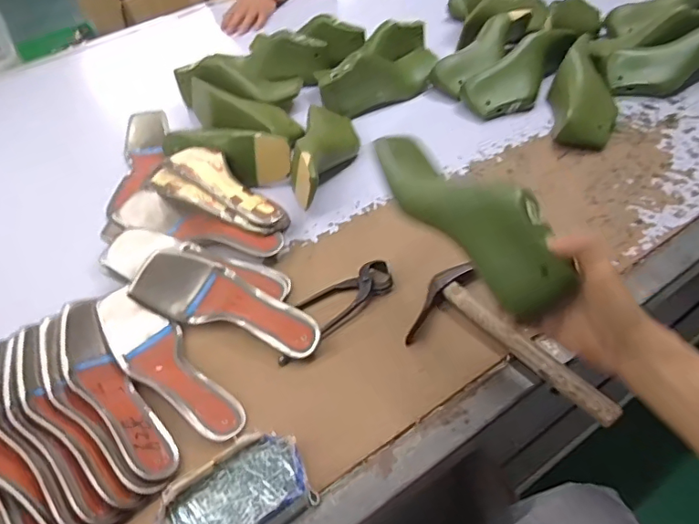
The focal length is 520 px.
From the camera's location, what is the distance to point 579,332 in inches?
17.10

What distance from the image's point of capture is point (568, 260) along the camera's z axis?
42.2cm

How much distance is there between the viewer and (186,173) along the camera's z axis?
0.700m

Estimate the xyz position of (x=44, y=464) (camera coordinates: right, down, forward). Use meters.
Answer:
(-0.274, 0.182, 0.467)

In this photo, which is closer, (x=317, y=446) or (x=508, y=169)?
(x=317, y=446)

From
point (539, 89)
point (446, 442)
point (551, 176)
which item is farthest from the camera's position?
point (539, 89)

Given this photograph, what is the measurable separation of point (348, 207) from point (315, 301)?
0.171m

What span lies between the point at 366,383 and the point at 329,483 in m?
0.106

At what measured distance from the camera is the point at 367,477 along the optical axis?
46.9 cm

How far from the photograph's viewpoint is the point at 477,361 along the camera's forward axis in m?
0.544

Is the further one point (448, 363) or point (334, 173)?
point (334, 173)

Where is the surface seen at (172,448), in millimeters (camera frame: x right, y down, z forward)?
(-172, 181, 505)

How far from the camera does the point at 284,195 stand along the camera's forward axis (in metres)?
0.750

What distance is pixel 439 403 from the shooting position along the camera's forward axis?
1.704ft

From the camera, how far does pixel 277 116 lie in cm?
82.2

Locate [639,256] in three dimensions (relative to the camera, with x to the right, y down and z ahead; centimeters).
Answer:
(34.2, -0.6, 61.4)

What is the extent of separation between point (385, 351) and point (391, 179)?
0.185m

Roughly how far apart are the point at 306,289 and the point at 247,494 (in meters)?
0.241

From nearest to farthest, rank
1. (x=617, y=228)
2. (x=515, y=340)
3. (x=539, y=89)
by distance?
(x=515, y=340) < (x=617, y=228) < (x=539, y=89)

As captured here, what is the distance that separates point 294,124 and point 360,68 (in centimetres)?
14.0

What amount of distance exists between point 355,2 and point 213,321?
103.5 centimetres

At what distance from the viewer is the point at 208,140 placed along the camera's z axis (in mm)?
778

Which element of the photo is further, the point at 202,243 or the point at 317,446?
the point at 202,243
